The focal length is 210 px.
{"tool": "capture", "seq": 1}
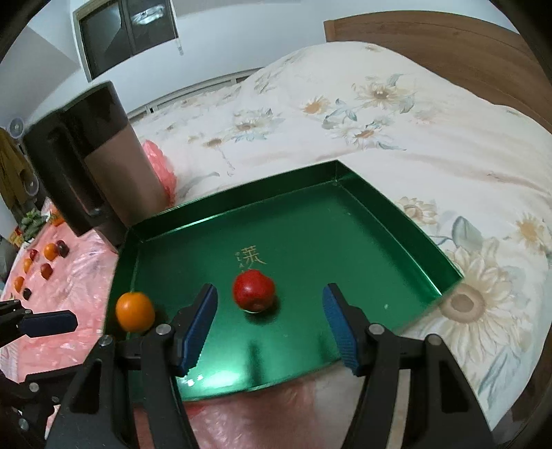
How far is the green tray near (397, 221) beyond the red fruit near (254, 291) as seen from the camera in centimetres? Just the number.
3.6

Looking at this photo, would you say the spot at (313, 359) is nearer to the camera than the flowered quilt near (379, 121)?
Yes

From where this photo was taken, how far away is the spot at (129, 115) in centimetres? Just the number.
142.7

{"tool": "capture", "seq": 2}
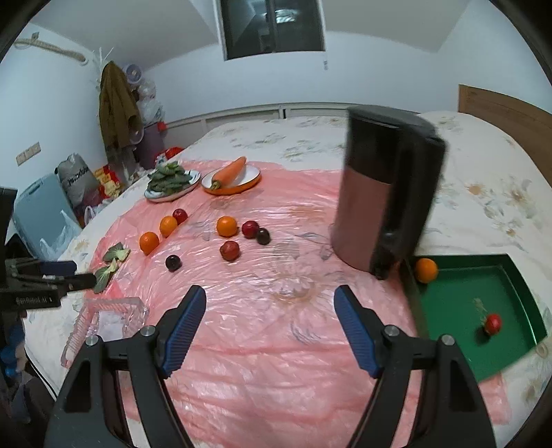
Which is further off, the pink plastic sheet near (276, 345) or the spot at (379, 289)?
spot at (379, 289)

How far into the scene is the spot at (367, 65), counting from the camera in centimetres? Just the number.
129.4

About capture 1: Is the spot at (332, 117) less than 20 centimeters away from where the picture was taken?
No

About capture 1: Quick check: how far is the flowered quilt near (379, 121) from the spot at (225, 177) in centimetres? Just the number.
35.9

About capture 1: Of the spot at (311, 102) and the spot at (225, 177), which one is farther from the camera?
spot at (311, 102)

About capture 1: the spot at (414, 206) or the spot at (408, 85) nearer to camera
spot at (414, 206)

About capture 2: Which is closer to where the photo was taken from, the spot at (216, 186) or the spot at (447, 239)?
spot at (447, 239)

